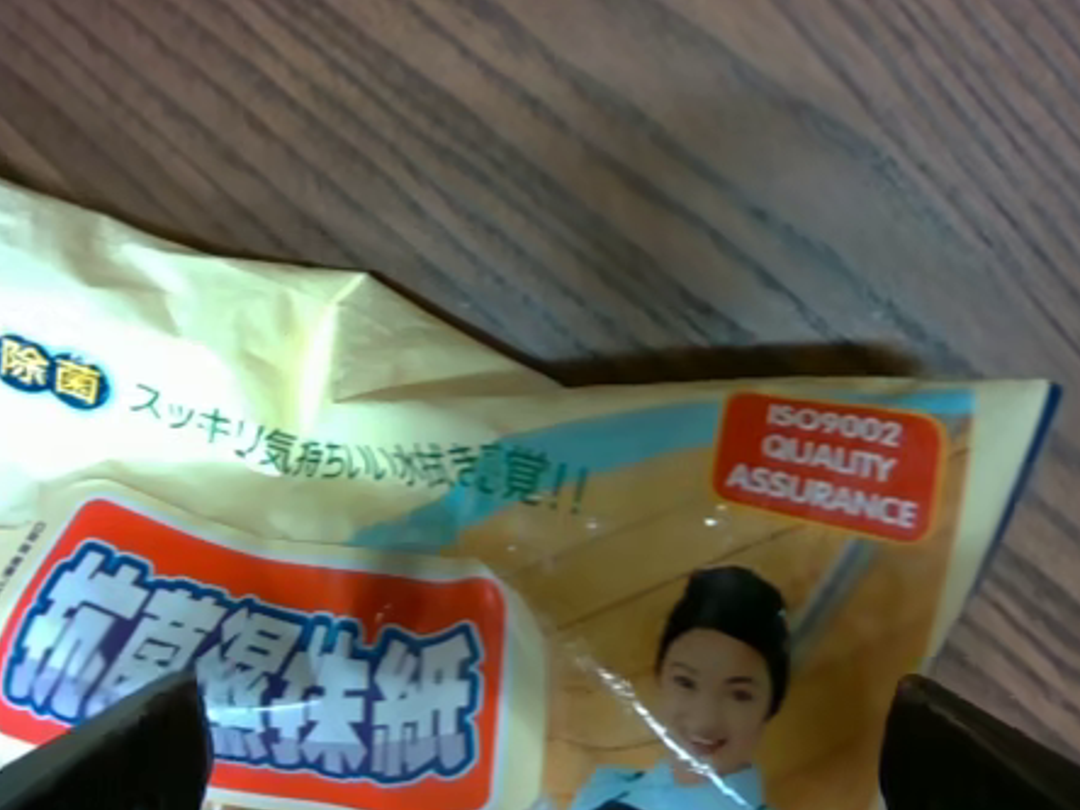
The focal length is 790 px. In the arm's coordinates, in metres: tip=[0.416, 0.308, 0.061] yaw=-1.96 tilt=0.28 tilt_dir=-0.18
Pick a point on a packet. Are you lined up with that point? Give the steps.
Packet: pixel (550, 611)
Spot straight below the gripper: (544, 669)
Offset right in the picture ~ 0.000 m
Offset up in the picture ~ 0.007 m
Picture right, in the arm's axes = (cos(yaw), sin(yaw)) = (cos(-1.96), sin(-1.96)) = (-0.379, -0.925)
Picture up, in the arm's axes = (-sin(yaw), cos(yaw)) = (0.925, -0.379)
Move = offset right * picture right + offset up * picture up = 0.000 * (-0.379, -0.925) + 0.007 * (0.925, -0.379) = (0.006, -0.003) m
Target = tip + move = (0.416, 0.308) + (0.006, -0.003) = (0.422, 0.305) m
Length of the move = sqrt(0.006**2 + (-0.003)**2) = 0.007 m
Lined up (within 0.02 m)? 0.007 < 0.02, so yes
